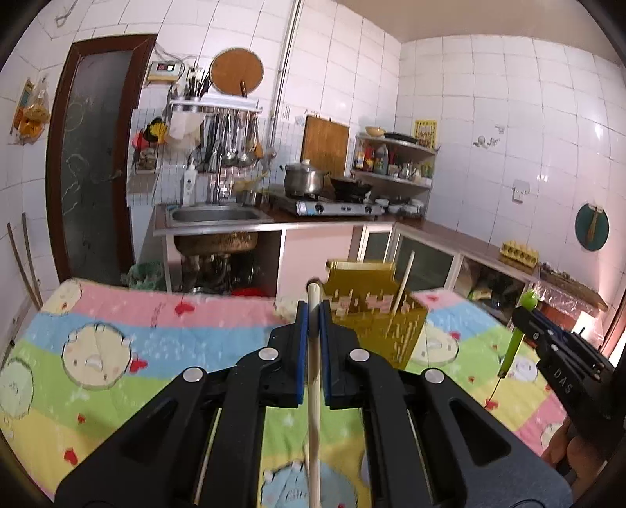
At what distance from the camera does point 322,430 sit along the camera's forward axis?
9.11 inches

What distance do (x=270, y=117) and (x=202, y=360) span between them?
1592 mm

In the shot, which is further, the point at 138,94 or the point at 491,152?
the point at 491,152

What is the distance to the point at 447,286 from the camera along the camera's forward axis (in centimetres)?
138.1

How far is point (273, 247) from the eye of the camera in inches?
50.40

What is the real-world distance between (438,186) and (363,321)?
2.06 metres

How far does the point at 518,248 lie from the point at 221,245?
71.46 inches

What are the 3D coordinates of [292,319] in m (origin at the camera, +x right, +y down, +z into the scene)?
(-0.037, 0.131, 0.435)

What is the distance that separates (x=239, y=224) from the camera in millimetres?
1040

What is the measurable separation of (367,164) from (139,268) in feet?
6.37

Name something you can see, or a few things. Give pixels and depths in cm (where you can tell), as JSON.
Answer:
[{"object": "steel sink", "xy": [214, 219]}, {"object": "yellow perforated utensil holder", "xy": [372, 320], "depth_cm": 27.5}, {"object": "pot", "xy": [305, 183], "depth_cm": 137.7}, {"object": "colourful cartoon quilt", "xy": [117, 351], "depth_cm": 25.8}, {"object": "pale wooden chopstick", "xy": [313, 391]}]

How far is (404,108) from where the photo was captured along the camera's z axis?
2.06 metres

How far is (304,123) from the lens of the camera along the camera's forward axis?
5.407 ft

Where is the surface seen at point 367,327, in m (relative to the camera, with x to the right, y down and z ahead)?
(0.066, 0.095, 0.277)

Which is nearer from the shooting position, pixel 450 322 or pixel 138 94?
pixel 450 322

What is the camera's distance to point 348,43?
5.118 feet

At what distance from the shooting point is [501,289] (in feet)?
4.24

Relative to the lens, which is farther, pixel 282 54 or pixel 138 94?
pixel 282 54
